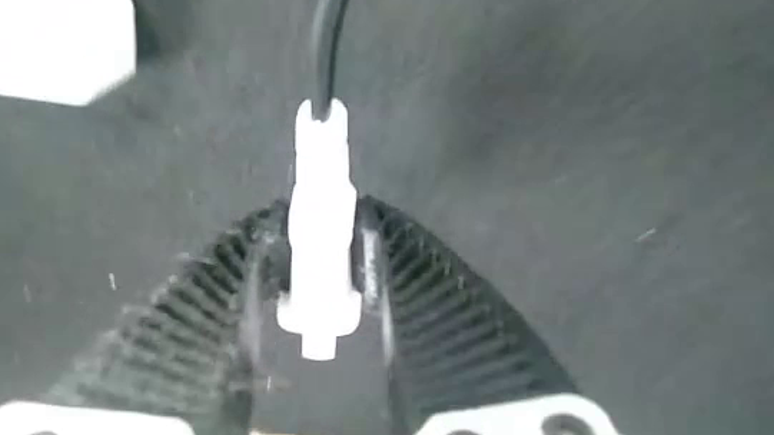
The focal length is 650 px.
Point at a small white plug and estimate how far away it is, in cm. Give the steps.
Pixel: (324, 226)
Opposite edges: (288, 229), (352, 229)
Size in pixels = 352 − 288 = 64 px
True size ≈ 1.2 cm
Distance from the camera = focal length × true size ÷ size in pixels = 650 × 1.2 ÷ 64 = 12.2 cm
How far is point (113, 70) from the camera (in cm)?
15.6
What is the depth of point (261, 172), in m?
0.176
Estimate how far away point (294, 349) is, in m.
0.196
